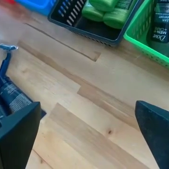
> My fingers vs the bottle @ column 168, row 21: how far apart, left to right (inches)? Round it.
3in right
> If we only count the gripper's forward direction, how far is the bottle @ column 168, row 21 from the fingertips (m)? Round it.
0.08m
